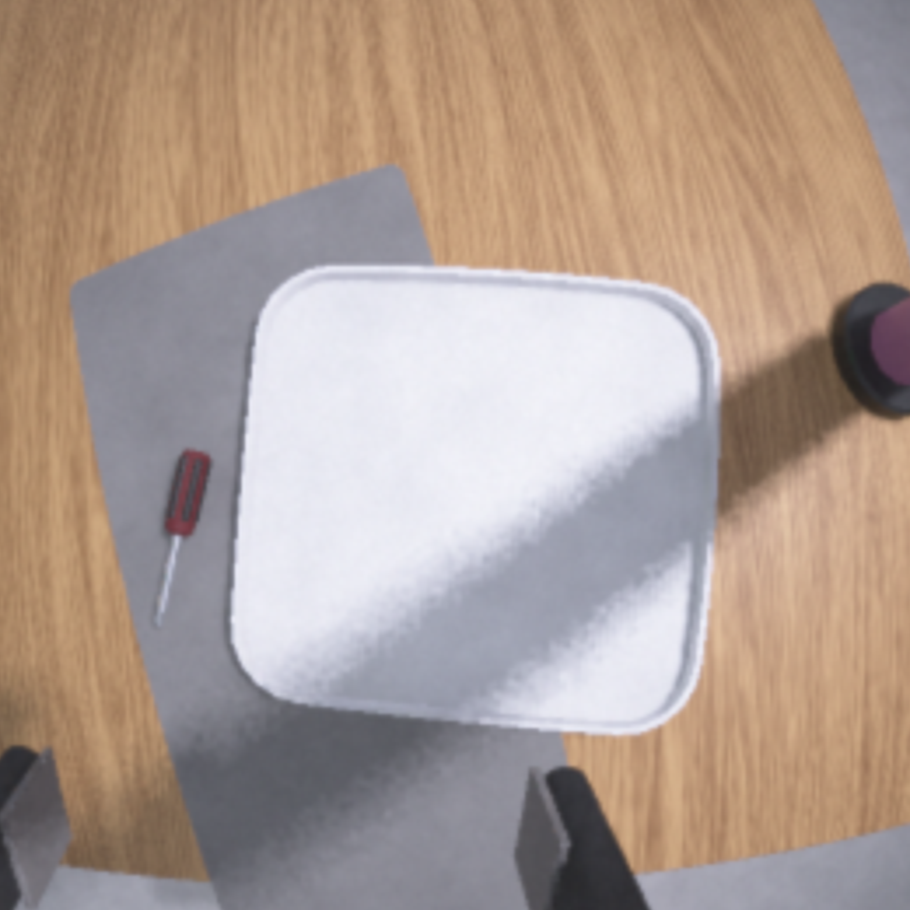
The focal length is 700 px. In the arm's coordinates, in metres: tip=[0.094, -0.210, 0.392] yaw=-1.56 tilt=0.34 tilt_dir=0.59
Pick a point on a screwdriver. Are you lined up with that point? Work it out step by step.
Screwdriver: at (183, 512)
Where the gripper would land: (424, 623)
Gap right in the image ≈ -0.147 m
Gap up in the image ≈ 0.063 m
Image right, in the arm's axes = (cos(yaw), sin(yaw)) = (cos(-1.56), sin(-1.56)) = (0.011, -1.000)
Image up, in the arm's axes = (-sin(yaw), cos(yaw)) = (1.000, 0.011)
Move = gap right × image right + gap up × image up = -0.147 × (0.011, -1.000) + 0.063 × (1.000, 0.011) = (0.061, 0.148) m
Goal = tip + move = (0.094, -0.210) + (0.061, 0.148) = (0.155, -0.062) m
Length of the move = √(0.061² + 0.148²) = 0.160 m
Lined up (within 0.02 m)? 0.160 ≥ 0.02, so no
